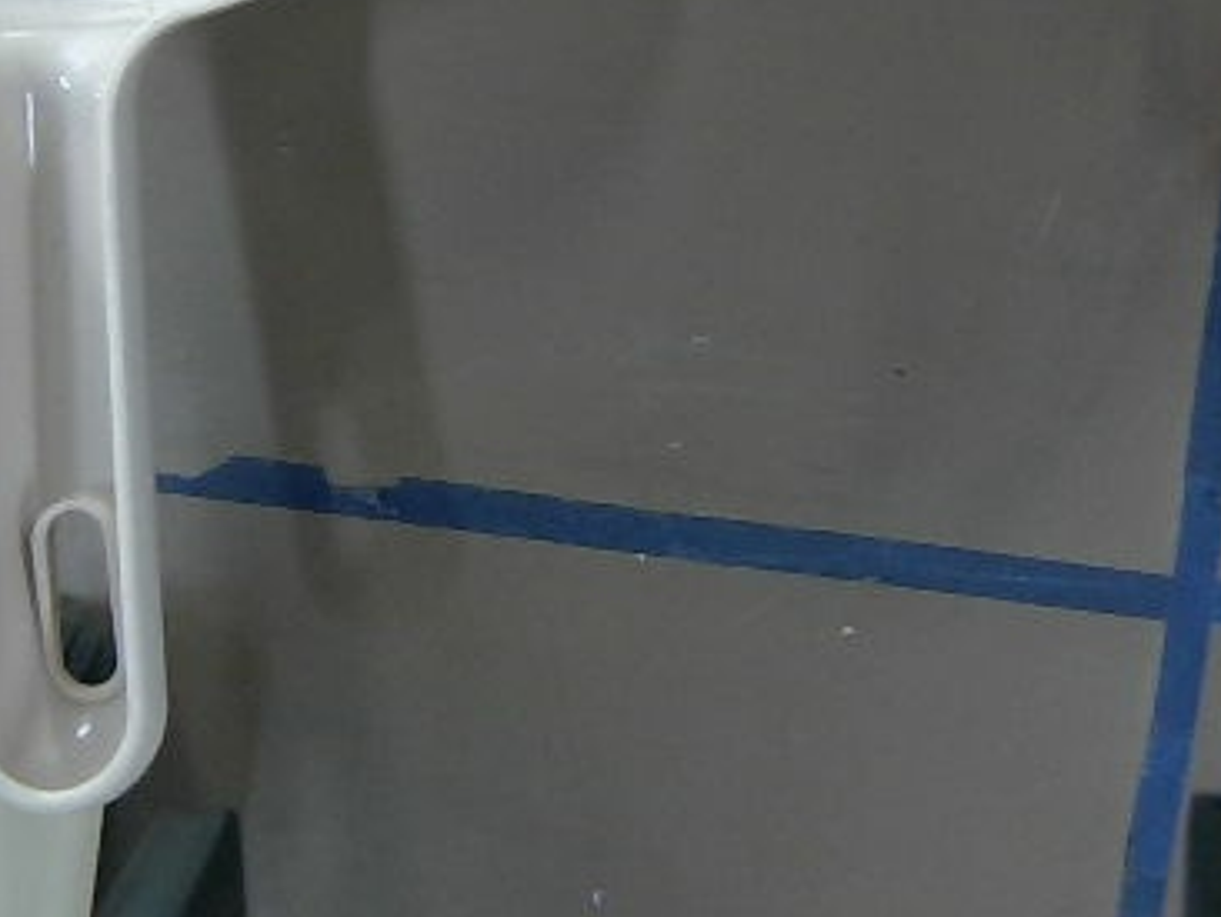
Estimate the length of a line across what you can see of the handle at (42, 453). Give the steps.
True span ≈ 12.9 cm
Endpoints: (26, 34), (57, 807)
Span in the image = √((57 - 26)² + (807 - 34)²) = 774 px
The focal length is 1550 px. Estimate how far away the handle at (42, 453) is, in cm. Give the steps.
Distance = focal length · true span / span in the image = 1550 · 12.9 / 774 = 25.8 cm
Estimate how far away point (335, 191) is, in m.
0.333
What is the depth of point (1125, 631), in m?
0.339
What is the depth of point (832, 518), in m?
0.338
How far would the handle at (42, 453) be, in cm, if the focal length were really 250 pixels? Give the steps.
Distance = focal length · true span / span in the image = 250 · 12.9 / 774 = 4.2 cm
